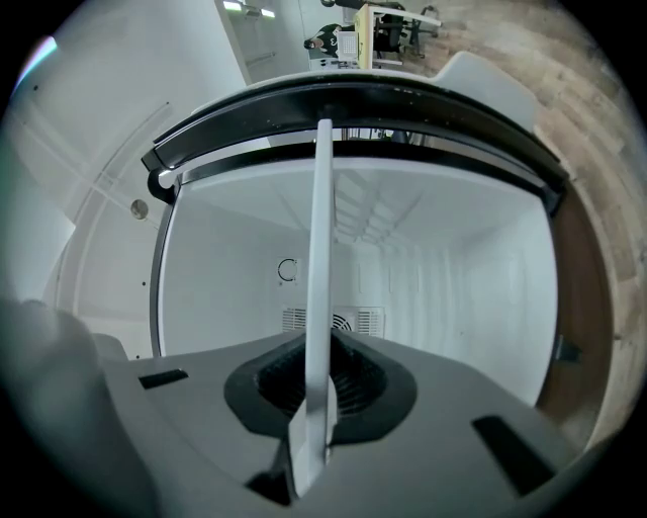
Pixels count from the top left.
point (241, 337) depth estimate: 8.3 inches.
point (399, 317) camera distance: 10.2 inches.
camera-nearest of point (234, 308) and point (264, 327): Point (234, 308).
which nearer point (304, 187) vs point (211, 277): Point (304, 187).
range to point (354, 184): 5.0 inches.
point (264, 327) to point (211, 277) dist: 6.8 inches.
